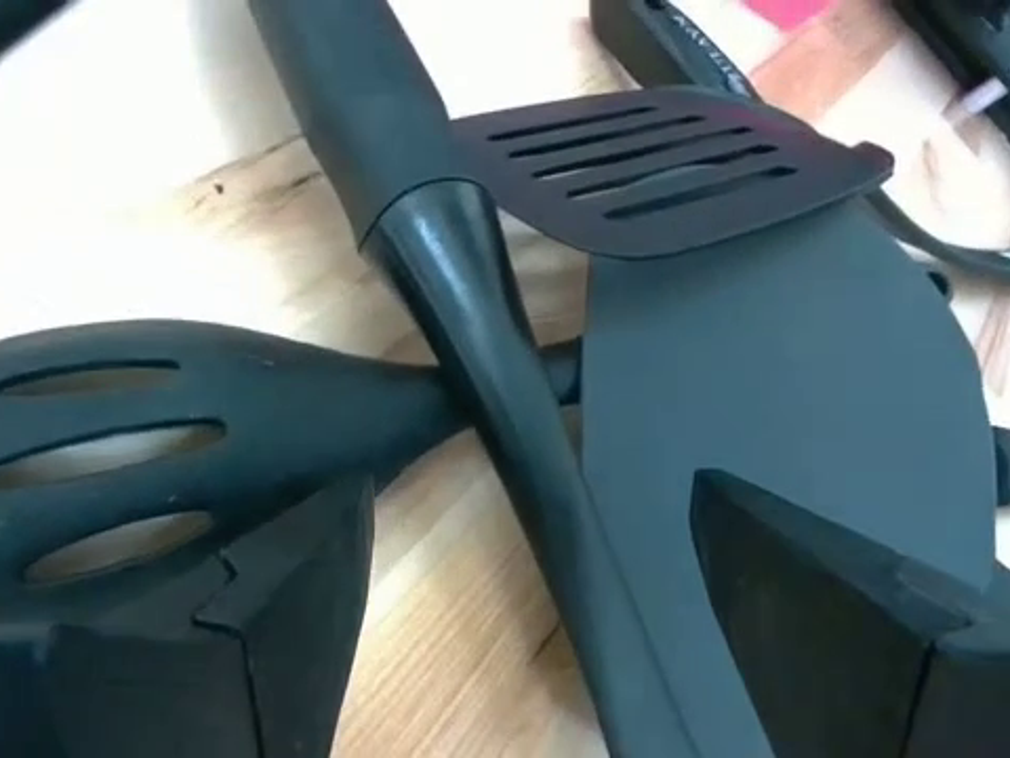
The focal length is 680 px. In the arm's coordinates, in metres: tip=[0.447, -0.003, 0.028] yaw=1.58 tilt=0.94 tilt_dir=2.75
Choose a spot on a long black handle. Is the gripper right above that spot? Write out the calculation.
Long black handle: at (487, 380)
Going straight down, the gripper lands at: (443, 555)
Offset right in the picture: about -0.007 m (measured in the arm's xy plane; from this camera angle, the point appears right of the landing spot)
Offset up in the picture: about 0.024 m
Picture right, in the arm's axes = (cos(yaw), sin(yaw)) = (cos(1.58), sin(1.58)) = (-0.009, 1.000)
Picture up, in the arm's axes = (-sin(yaw), cos(yaw)) = (-1.000, -0.009)
Move = offset right * picture right + offset up * picture up = -0.007 * (-0.009, 1.000) + 0.024 * (-1.000, -0.009) = (-0.024, -0.007) m
New position = tip + move = (0.447, -0.003) + (-0.024, -0.007) = (0.423, -0.010) m
Length of the move = sqrt((-0.024)^2 + (-0.007)^2) = 0.025 m
Lined up (within 0.02 m)? 0.025 >= 0.02, so no
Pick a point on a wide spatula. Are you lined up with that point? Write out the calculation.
Wide spatula: at (792, 401)
Going straight down, the gripper lands at: (443, 555)
Offset right in the picture: about 0.065 m
Offset up in the picture: about 0.033 m
Picture right, in the arm's axes = (cos(yaw), sin(yaw)) = (cos(1.58), sin(1.58)) = (-0.009, 1.000)
Picture up, in the arm's axes = (-sin(yaw), cos(yaw)) = (-1.000, -0.009)
Move = offset right * picture right + offset up * picture up = 0.065 * (-0.009, 1.000) + 0.033 * (-1.000, -0.009) = (-0.034, 0.065) m
New position = tip + move = (0.447, -0.003) + (-0.034, 0.065) = (0.413, 0.062) m
Length of the move = sqrt((-0.034)^2 + 0.065^2) = 0.073 m
Lined up (within 0.02 m)? 0.073 >= 0.02, so no
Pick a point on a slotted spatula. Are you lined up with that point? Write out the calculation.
Slotted spatula: at (665, 171)
Going straight down, the gripper lands at: (443, 555)
Offset right in the picture: about 0.030 m
Offset up in the picture: about 0.078 m
Picture right, in the arm's axes = (cos(yaw), sin(yaw)) = (cos(1.58), sin(1.58)) = (-0.009, 1.000)
Picture up, in the arm's axes = (-sin(yaw), cos(yaw)) = (-1.000, -0.009)
Move = offset right * picture right + offset up * picture up = 0.030 * (-0.009, 1.000) + 0.078 * (-1.000, -0.009) = (-0.078, 0.029) m
New position = tip + move = (0.447, -0.003) + (-0.078, 0.029) = (0.369, 0.026) m
Length of the move = sqrt((-0.078)^2 + 0.029^2) = 0.083 m
Lined up (within 0.02 m)? 0.083 >= 0.02, so no
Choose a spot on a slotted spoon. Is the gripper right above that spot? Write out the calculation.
Slotted spoon: at (78, 441)
Going straight down, the gripper lands at: (443, 555)
Offset right in the picture: about -0.068 m
Offset up in the picture: about 0.008 m
Picture right, in the arm's axes = (cos(yaw), sin(yaw)) = (cos(1.58), sin(1.58)) = (-0.009, 1.000)
Picture up, in the arm's axes = (-sin(yaw), cos(yaw)) = (-1.000, -0.009)
Move = offset right * picture right + offset up * picture up = -0.068 * (-0.009, 1.000) + 0.008 * (-1.000, -0.009) = (-0.007, -0.068) m
New position = tip + move = (0.447, -0.003) + (-0.007, -0.068) = (0.440, -0.071) m
Length of the move = sqrt((-0.007)^2 + (-0.068)^2) = 0.068 m
Lined up (within 0.02 m)? 0.068 >= 0.02, so no
